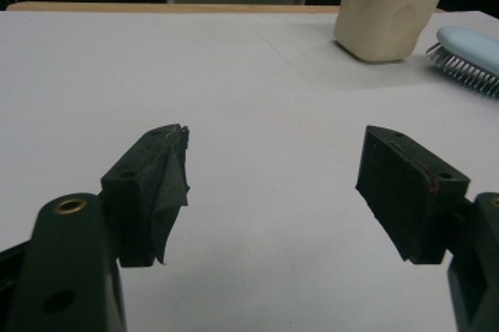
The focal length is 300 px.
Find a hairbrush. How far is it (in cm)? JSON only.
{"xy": [491, 62], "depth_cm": 31.7}
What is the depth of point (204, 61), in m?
0.30
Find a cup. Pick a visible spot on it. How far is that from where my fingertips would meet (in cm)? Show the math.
Where the fingertips would meet: pixel (271, 153), depth ≈ 10.8 cm
Cup: pixel (379, 32), depth ≈ 32.0 cm
Forward = object depth - fingertip depth = 32.0 - 10.8 = 21.2 cm
Right of the fingertips ≈ 12.4 cm
Down from the fingertips ≈ -13.9 cm
Straight-line distance = sqrt(forward^2 + right^2 + down^2) = sqrt(21.2^2 + 12.4^2 + (-13.9)^2) = 28.2 cm
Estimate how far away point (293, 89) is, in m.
0.28
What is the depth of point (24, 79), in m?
0.24
